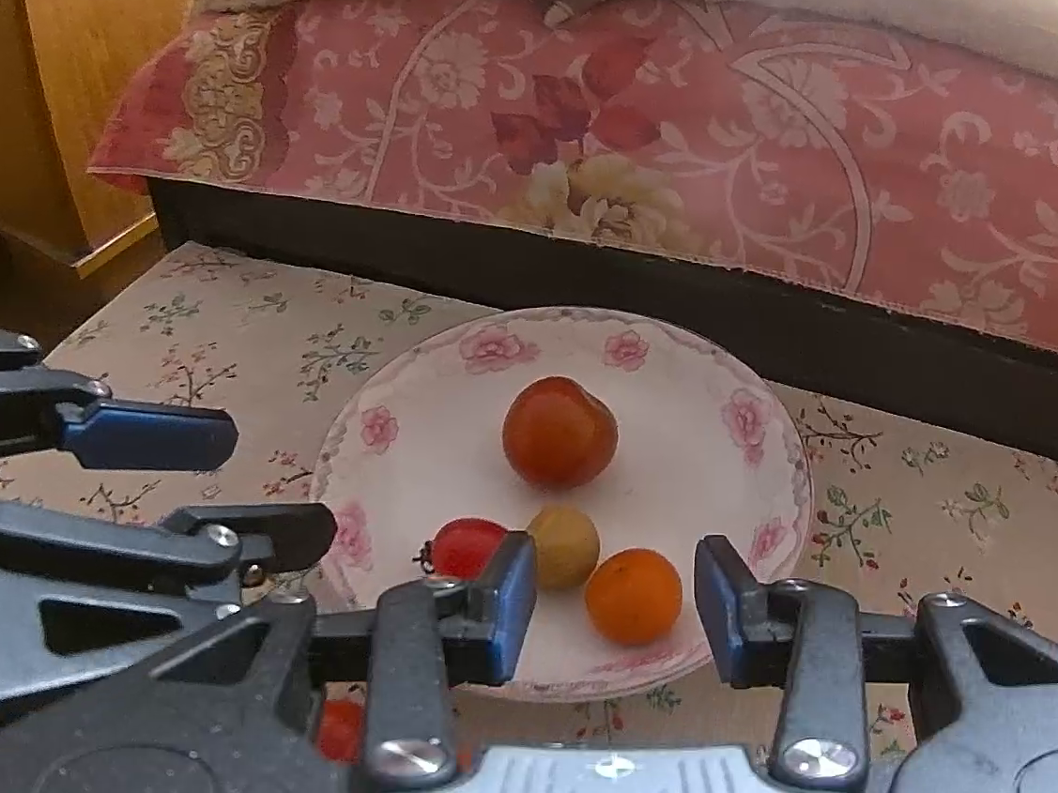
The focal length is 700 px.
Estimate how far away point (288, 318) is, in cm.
36.5
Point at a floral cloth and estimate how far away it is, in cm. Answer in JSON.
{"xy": [922, 509], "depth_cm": 27.3}
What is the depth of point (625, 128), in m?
0.294
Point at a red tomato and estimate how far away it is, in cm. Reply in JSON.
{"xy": [463, 547], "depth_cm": 22.6}
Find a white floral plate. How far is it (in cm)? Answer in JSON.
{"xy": [708, 446], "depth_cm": 28.5}
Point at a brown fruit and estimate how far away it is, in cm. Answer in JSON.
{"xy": [557, 429], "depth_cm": 25.5}
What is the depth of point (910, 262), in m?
0.273
